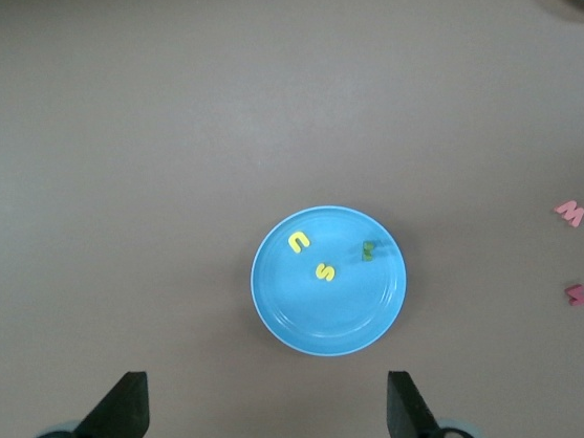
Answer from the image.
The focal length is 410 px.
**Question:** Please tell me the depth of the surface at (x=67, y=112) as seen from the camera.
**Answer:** 20.7 inches

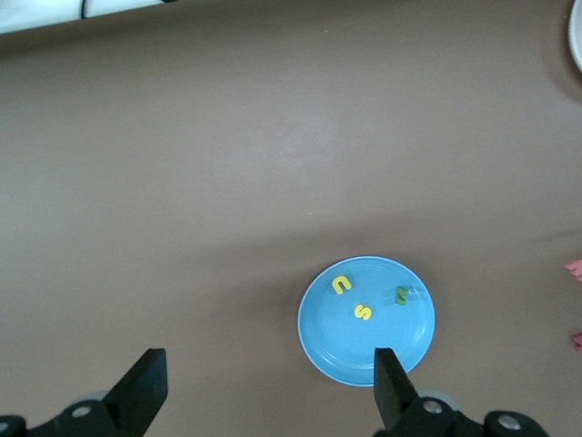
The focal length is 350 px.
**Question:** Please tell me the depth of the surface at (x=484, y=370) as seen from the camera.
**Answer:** 21.2 inches

